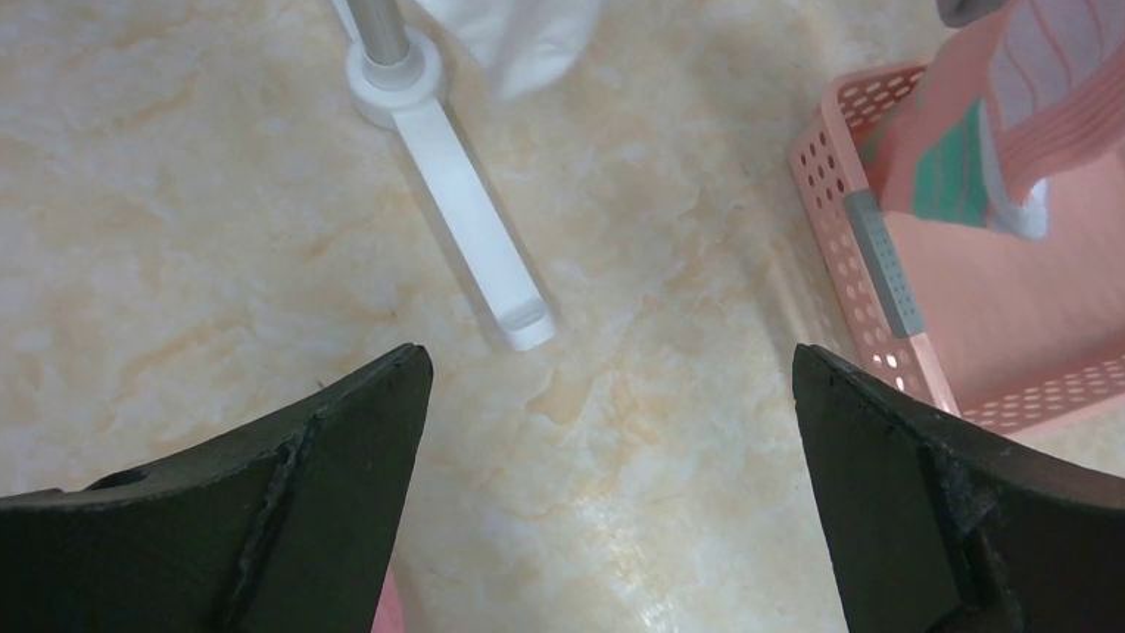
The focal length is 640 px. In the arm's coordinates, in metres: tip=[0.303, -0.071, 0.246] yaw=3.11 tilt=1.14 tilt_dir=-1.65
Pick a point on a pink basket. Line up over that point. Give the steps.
Pink basket: at (1072, 317)
Going straight down, the gripper lands at: (570, 416)
Offset right in the picture ≈ 0.334 m
Offset up in the picture ≈ 0.067 m
Picture right, in the arm's axes = (cos(yaw), sin(yaw)) = (cos(3.11), sin(3.11)) = (-1.000, 0.032)
Picture up, in the arm's axes = (-sin(yaw), cos(yaw)) = (-0.032, -1.000)
Move = offset right · picture right + offset up · picture up = 0.334 · (-1.000, 0.032) + 0.067 · (-0.032, -1.000) = (-0.336, -0.056) m
Target = tip + move = (0.303, -0.071) + (-0.336, -0.056) = (-0.033, -0.127) m
Length of the move = √((-0.336)² + (-0.056)²) = 0.341 m
Lined up already (within 0.02 m)? 0.341 ≥ 0.02, so no
